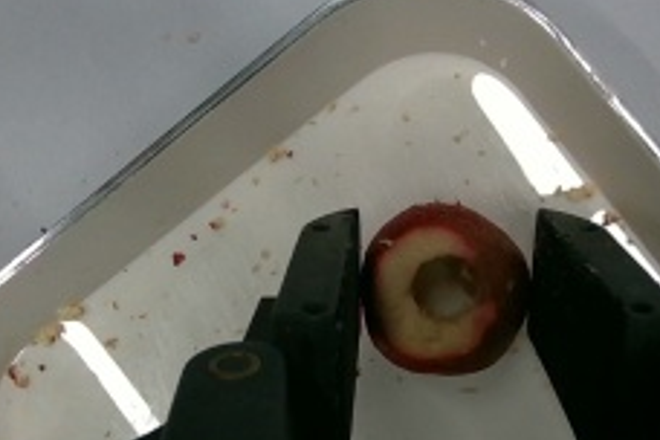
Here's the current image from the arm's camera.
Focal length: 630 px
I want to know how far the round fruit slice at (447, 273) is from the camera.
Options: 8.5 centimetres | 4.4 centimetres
8.5 centimetres
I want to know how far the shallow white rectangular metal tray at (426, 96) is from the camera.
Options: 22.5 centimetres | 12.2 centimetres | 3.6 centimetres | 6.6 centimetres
12.2 centimetres
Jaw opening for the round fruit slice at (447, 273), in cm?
2.2 centimetres
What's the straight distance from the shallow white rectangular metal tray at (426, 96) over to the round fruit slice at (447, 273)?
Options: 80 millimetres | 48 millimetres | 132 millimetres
48 millimetres
